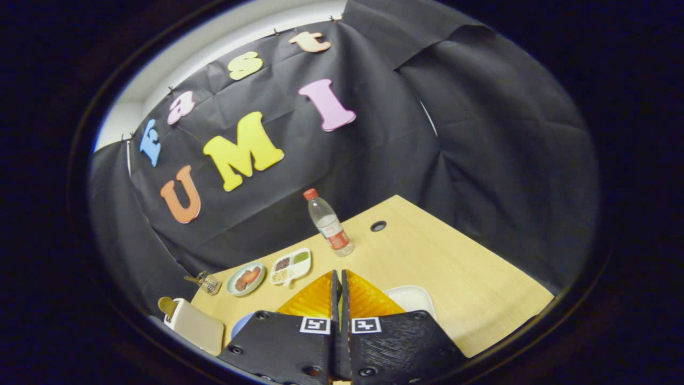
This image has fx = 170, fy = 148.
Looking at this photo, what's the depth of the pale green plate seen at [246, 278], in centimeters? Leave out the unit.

48.3

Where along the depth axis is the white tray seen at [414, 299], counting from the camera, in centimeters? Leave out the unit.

23.0

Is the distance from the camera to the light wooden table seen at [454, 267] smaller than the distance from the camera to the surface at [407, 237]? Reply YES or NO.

YES

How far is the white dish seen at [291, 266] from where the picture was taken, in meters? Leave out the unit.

0.499

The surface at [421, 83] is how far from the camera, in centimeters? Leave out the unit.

59.3

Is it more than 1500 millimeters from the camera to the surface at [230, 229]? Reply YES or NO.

NO

